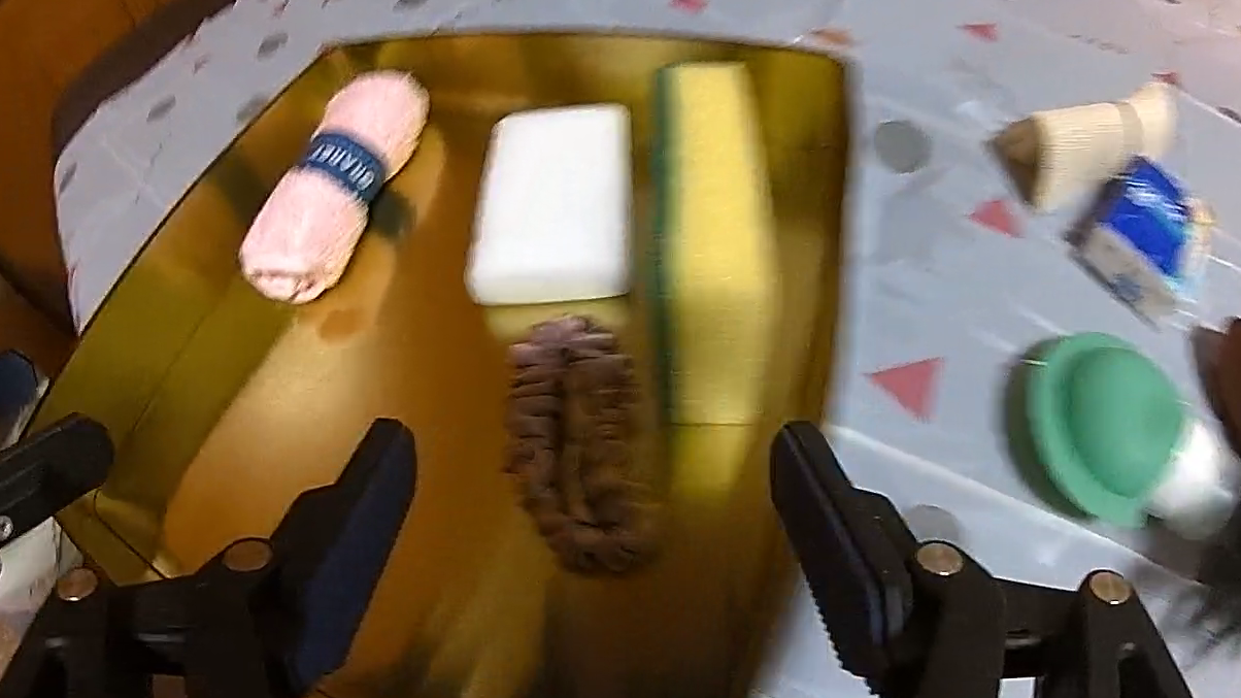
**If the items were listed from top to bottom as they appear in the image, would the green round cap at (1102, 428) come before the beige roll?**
no

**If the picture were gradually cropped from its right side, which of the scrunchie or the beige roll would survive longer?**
the scrunchie

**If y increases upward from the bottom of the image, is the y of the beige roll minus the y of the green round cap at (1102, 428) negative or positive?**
positive

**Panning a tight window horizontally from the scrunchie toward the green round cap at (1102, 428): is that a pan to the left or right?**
right

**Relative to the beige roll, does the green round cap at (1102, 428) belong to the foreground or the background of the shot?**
the foreground

